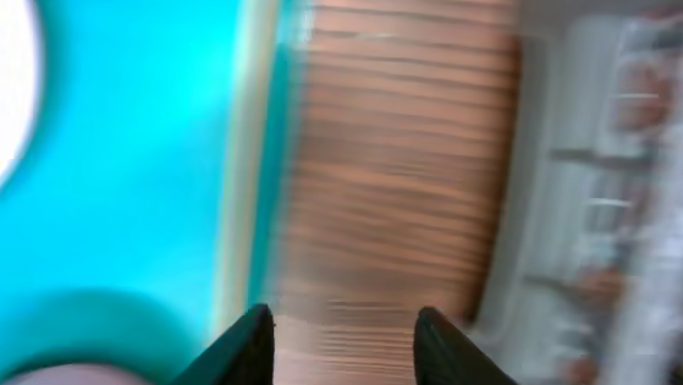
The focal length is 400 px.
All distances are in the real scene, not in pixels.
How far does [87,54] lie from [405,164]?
0.158m

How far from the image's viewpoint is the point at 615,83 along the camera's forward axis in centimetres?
19.9

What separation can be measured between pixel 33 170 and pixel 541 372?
29.9cm

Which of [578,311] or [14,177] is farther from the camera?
[578,311]

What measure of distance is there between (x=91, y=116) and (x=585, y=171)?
0.250 meters

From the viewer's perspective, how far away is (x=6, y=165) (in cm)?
17.7

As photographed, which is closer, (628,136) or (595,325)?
(628,136)

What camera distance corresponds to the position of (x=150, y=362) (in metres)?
0.219

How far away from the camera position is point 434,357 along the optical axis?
0.076 metres

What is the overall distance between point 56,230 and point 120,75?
0.277 feet

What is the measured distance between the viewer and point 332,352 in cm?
23.0

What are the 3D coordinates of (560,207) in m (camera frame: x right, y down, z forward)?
(0.119, 0.008, 0.214)

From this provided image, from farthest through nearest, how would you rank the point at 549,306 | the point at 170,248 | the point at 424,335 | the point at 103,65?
the point at 549,306 → the point at 170,248 → the point at 103,65 → the point at 424,335

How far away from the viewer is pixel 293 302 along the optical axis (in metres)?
0.219

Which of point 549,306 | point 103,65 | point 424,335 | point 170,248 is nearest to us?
point 424,335

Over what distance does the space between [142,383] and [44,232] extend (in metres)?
0.096

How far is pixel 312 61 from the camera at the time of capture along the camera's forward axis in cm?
18.8

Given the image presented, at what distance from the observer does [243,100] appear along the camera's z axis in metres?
0.185

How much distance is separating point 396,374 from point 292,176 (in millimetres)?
134

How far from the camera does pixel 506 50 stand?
0.194 m

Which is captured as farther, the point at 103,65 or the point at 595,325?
the point at 595,325

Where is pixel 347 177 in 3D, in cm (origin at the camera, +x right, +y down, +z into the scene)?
(0.3, -0.8, 20.4)

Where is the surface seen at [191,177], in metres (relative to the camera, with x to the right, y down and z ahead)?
(-0.074, -0.007, 0.195)
